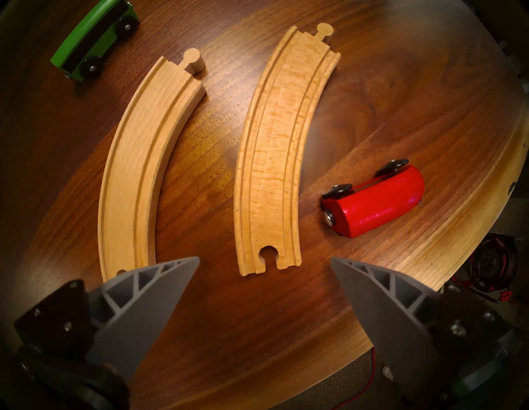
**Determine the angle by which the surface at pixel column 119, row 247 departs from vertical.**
About 88 degrees.

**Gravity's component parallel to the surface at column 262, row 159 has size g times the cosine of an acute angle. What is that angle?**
About 89 degrees.

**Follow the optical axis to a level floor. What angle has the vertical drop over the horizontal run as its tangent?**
About 88 degrees.

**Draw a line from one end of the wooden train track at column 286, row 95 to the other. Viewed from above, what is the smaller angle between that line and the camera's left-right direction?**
About 79 degrees.

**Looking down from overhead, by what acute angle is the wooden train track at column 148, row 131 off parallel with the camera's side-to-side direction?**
About 72 degrees.

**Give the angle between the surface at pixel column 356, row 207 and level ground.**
About 16 degrees.

